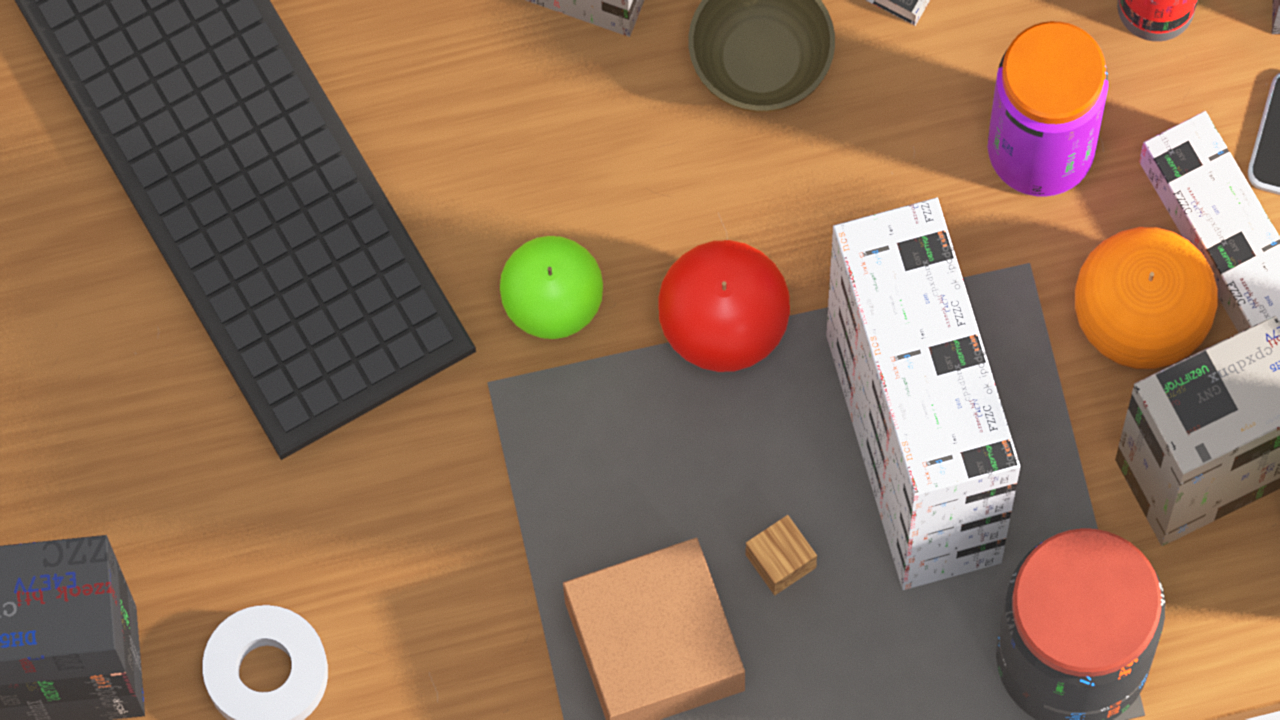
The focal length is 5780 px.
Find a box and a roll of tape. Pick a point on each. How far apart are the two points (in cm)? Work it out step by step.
Box: pixel (655, 635), depth ≈ 326.2 cm
Roll of tape: pixel (252, 636), depth ≈ 330.0 cm
Gap across the image ≈ 23.0 cm
Depth gap = 330.0 - 326.2 = 3.8 cm
Distance = sqrt(gap across the image^2 + depth gap^2) = sqrt(23.0^2 + 3.8^2) = 23.3 cm
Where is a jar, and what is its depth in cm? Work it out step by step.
Location: (1080, 627)
Edges: (1003, 611), (1158, 642)
Size in pixels = sqrt((1158 - 1003)^2 + (642 - 611)^2) = 158 px
Physical size ≈ 8.7 cm
Distance from the camera = focal length * physical size / size in pixels = 5780 * 8.7 / 158 = 318.3 cm
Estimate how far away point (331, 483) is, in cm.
334.4
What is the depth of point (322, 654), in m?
3.296
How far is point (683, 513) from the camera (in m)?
3.333
